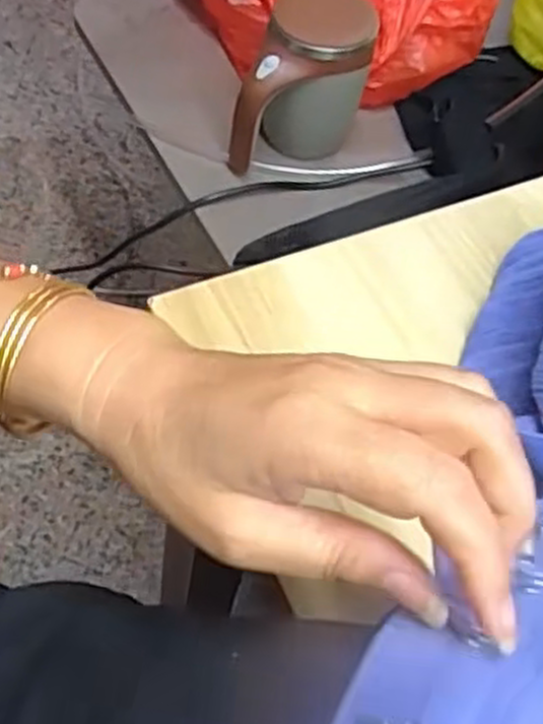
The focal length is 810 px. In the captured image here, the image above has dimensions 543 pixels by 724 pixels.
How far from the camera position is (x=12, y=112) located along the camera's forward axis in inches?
56.79

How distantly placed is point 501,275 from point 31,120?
121.7 centimetres

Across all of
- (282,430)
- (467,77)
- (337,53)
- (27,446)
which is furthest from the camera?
(27,446)

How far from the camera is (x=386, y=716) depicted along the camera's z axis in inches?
8.78

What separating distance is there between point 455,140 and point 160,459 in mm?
541

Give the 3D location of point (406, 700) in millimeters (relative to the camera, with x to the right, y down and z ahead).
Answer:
(34, 87, 224)

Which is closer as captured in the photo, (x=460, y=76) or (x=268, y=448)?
(x=268, y=448)

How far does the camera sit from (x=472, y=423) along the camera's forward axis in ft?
0.747

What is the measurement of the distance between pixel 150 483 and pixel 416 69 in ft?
2.049

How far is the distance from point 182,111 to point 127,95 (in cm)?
5.6

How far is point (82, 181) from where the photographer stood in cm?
139.6

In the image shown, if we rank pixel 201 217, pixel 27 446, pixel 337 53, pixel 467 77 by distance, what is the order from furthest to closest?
pixel 27 446
pixel 467 77
pixel 201 217
pixel 337 53

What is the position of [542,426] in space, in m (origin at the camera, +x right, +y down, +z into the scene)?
(0.114, 0.026, 0.357)

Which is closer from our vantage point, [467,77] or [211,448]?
[211,448]

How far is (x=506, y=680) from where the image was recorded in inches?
8.81

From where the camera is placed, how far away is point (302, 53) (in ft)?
2.061

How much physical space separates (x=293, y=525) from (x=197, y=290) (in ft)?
0.719

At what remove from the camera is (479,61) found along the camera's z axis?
2.654 ft

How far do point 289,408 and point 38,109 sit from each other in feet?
4.608

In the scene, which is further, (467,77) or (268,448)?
(467,77)

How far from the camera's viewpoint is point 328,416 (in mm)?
225

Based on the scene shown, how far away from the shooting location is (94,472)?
3.676 ft

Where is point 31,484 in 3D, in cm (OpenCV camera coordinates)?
(-32.6, 16.5, 111.1)
